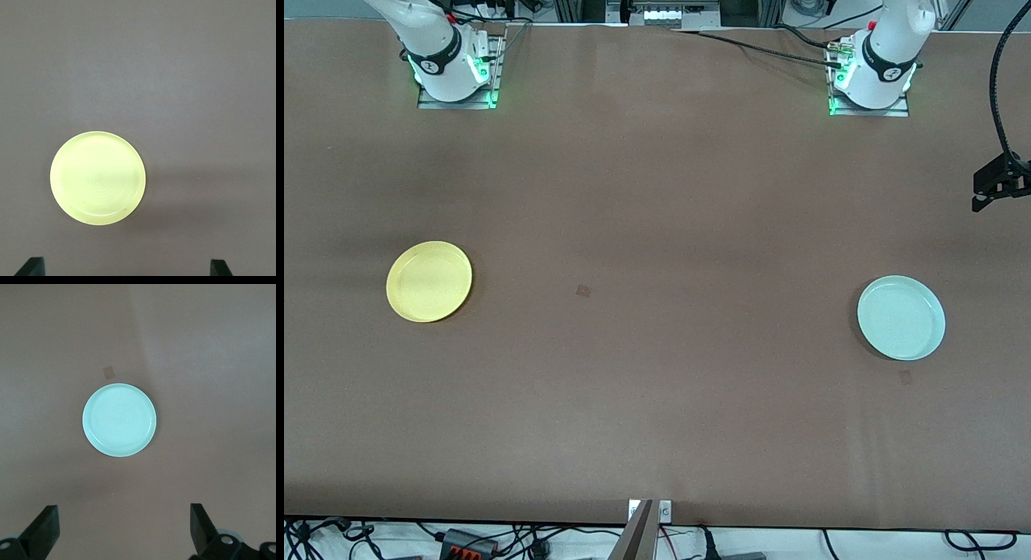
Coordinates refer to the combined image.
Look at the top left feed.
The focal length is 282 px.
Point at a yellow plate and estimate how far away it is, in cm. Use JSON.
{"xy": [98, 178], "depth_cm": 55.9}
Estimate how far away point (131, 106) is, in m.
0.545
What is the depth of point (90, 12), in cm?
52.4
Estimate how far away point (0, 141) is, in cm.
55.2
